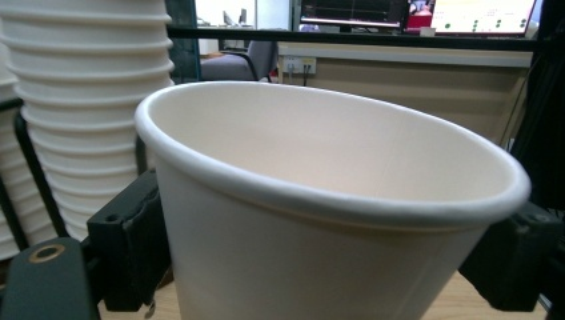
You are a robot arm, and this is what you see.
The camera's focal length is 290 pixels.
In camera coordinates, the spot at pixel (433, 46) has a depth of 105.6 cm.
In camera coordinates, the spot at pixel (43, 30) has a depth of 13.8 cm.
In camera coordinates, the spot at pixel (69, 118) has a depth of 15.6 cm.
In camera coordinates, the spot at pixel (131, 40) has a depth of 15.3 cm.
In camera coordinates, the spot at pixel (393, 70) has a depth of 146.4 cm.
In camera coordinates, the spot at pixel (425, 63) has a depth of 142.8 cm.
